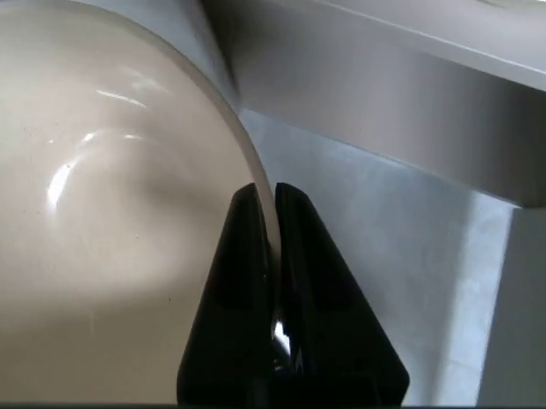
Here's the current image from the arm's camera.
Could you estimate how far the spot at pixel (492, 393) is from the camera?
(a) 50.3cm (b) 76.1cm
a
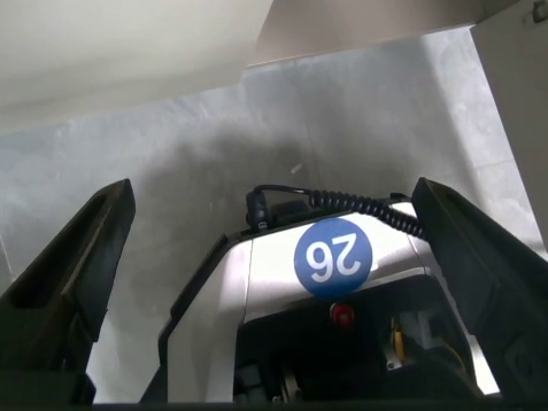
Could you estimate how far the spot at pixel (414, 249) is from the camera?
(a) 46.4cm (b) 32.6cm
a
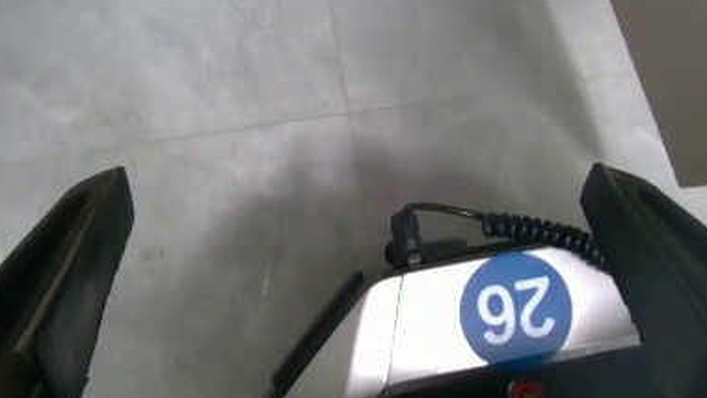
Could you estimate how far the spot at pixel (138, 101) is from the camera?
(a) 68.8cm (b) 102.6cm
a
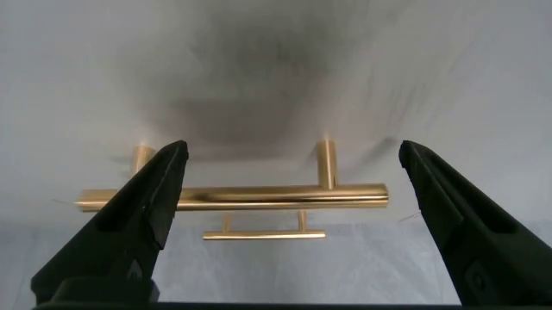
Could you estimate how far the spot at pixel (59, 233) is from the camera?
(a) 13.7cm (b) 34.5cm (c) 54.8cm (d) 21.7cm
c
